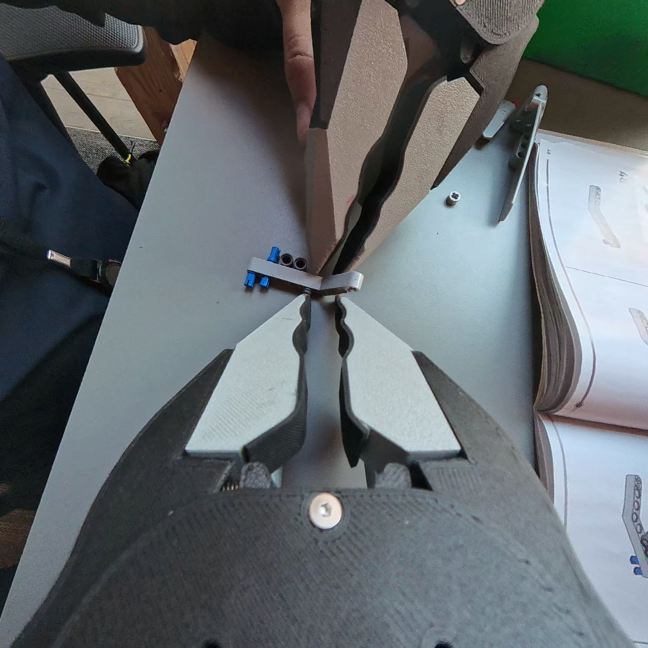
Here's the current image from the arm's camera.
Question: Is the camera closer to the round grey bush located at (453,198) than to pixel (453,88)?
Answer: No

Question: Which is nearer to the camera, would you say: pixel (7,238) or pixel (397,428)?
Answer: Pixel (397,428)

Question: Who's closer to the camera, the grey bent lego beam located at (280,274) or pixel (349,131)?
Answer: Pixel (349,131)

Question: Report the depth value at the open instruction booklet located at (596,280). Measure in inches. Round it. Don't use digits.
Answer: Six inches

